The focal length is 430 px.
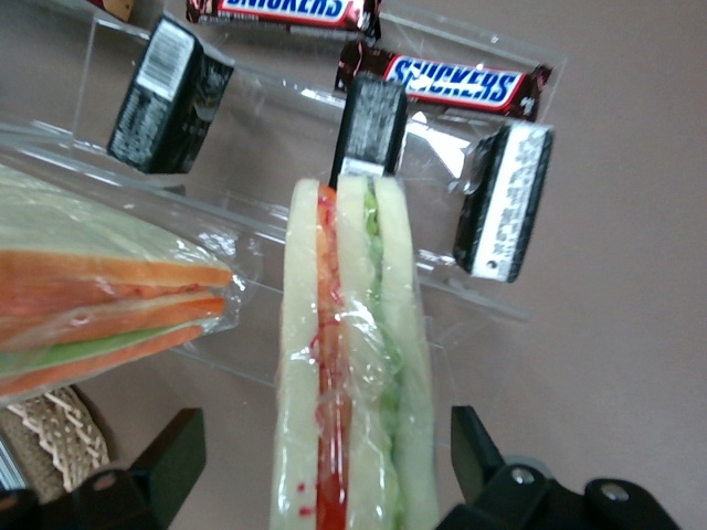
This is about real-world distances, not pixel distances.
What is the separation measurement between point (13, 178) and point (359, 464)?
0.198 meters

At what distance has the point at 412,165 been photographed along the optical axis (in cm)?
33.4

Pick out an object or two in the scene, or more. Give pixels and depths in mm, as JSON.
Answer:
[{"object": "sandwich", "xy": [354, 377], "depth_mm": 133}]

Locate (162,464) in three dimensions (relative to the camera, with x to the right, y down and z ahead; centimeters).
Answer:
(-5.1, 5.2, 11.1)

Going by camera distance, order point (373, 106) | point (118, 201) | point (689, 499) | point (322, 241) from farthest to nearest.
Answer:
point (689, 499) > point (118, 201) > point (373, 106) > point (322, 241)

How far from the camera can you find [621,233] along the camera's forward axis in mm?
334

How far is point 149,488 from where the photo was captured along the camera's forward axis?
0.105 meters

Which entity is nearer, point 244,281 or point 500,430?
point 244,281

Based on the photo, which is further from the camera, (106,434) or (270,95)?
(106,434)

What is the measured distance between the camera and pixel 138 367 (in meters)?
0.384

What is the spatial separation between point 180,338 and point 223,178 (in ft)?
0.628

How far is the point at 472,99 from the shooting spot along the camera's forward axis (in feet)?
0.929

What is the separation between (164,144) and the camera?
21.5 centimetres

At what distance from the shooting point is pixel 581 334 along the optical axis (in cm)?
34.8

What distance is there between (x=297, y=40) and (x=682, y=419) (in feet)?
1.447

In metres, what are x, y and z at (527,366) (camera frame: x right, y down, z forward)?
(0.142, 0.084, 0.356)

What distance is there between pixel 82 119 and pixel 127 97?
0.630 ft

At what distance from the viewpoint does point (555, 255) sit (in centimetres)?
34.1
